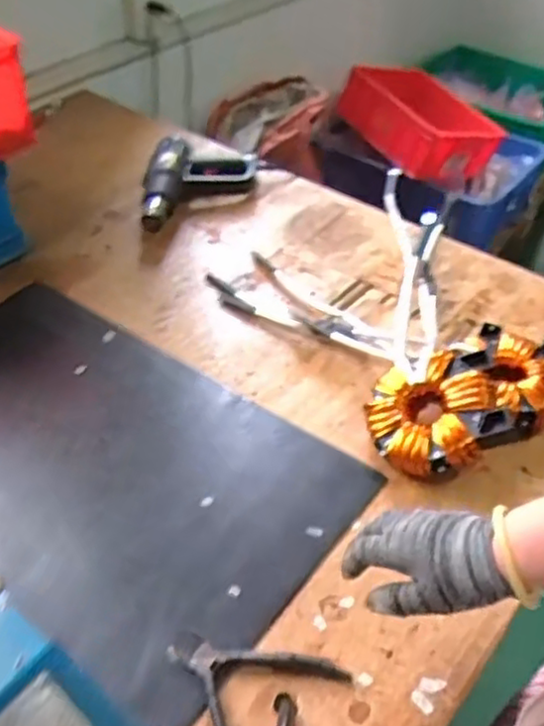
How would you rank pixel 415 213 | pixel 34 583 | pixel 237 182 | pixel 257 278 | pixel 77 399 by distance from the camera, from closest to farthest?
pixel 34 583 < pixel 77 399 < pixel 257 278 < pixel 237 182 < pixel 415 213

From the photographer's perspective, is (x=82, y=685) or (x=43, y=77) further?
(x=43, y=77)

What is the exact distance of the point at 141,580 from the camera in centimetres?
66.9

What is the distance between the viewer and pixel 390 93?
193.3 cm

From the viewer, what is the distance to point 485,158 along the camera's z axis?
6.543 feet

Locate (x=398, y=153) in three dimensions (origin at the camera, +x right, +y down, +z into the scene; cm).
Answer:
(36.5, -60.6, 201.5)

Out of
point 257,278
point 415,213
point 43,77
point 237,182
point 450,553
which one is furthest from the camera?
point 415,213

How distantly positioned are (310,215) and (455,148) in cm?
100.5

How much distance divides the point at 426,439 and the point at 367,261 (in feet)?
1.28

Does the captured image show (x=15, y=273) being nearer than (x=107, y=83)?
Yes

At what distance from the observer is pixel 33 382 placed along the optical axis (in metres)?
0.85

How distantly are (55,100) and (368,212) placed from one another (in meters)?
0.74

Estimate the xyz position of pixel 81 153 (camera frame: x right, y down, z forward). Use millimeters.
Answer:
(-342, -378, 1240)

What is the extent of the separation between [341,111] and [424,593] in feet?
5.64

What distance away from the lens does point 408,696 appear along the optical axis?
1.975ft

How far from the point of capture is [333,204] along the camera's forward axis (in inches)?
44.75

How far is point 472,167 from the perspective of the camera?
1.99 metres

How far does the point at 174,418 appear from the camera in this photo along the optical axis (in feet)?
2.66

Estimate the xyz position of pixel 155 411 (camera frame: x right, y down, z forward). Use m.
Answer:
(-0.139, 0.057, 0.820)

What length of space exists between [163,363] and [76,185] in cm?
46.3

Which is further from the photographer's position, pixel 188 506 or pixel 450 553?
pixel 188 506

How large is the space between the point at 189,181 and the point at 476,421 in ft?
2.08

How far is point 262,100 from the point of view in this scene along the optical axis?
5.853 ft
